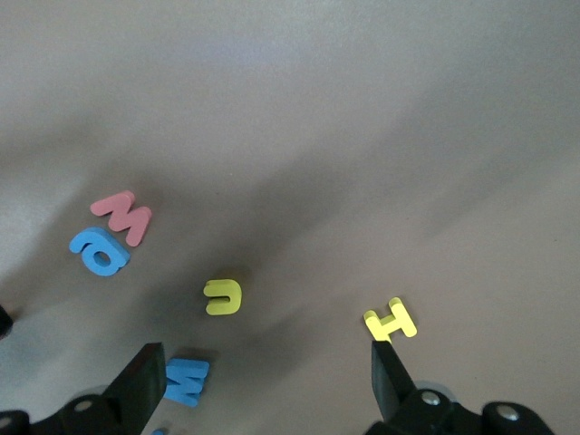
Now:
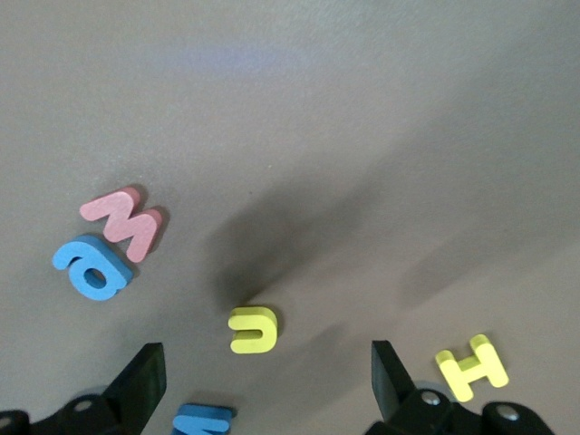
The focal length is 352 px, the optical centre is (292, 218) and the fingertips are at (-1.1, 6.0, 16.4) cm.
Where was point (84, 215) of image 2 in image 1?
[94, 211]
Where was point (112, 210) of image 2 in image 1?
[115, 207]
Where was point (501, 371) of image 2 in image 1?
[411, 324]
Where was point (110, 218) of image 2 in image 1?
[113, 214]
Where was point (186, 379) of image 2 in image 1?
[172, 336]
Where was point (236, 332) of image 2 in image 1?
[209, 298]
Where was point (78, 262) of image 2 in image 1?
[89, 247]
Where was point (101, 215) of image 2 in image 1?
[106, 211]
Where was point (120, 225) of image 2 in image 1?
[121, 218]
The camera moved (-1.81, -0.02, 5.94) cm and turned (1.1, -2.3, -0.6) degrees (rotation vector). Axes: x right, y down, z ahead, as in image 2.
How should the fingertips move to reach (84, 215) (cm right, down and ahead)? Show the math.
In image 1: (94, 211)
Lens distortion: small
With the camera's turn undone = (94, 211) rotated by (-1.1, 2.3, 0.6) degrees = (112, 216)
Disparity in x = 112 - 84 = 28 px
Pixels from centre = 112 - 292 = -180 px
Depth = (focal length × move right - pixels from centre × move ahead) / disparity = (352 × (-1.81) - (-180) × 5.94) / 28 = (-637.12 - (-1069.2)) / 28 = 432.08 / 28 = 15.4 cm
Right of the camera = (x - centre x) × depth / focal length = (84 - 292) × 15.4 / 352 = -9.1 cm
Down from the camera = (y - centre y) × depth / focal length = (215 - 218) × 15.4 / 352 = -0.1 cm
Offset = (right, down, depth) - fingertips = (-9.1, -0.1, 15.4) - (-1.1, 6.0, 16.4) = (-8.0, -6.1, -1.0) cm
Is that point where the fingertips would close? no
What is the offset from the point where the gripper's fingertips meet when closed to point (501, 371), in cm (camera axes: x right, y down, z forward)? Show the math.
In image 1: (411, 324)
Lens distortion: small
With the camera's turn undone = (411, 324) rotated by (-1.1, 2.3, 0.6) degrees = (427, 334)
Disparity in x = 427 - 501 = -74 px
Pixels from centre = 427 - 292 = 135 px
Depth = (focal length × move right - pixels from centre × move ahead) / disparity = (352 × (-1.81) - 135 × 5.94) / (-74) = (-637.12 - 801.9) / (-74) = -1439.02 / (-74) = 19.4 cm
Right of the camera ≈ 11.7 cm
Down from the camera ≈ 8.5 cm
Offset = (right, down, depth) - fingertips = (11.7, 8.5, 19.4) - (-1.1, 6.0, 16.4) = (12.8, 2.5, 3.0) cm
Is that point where the fingertips would close? no
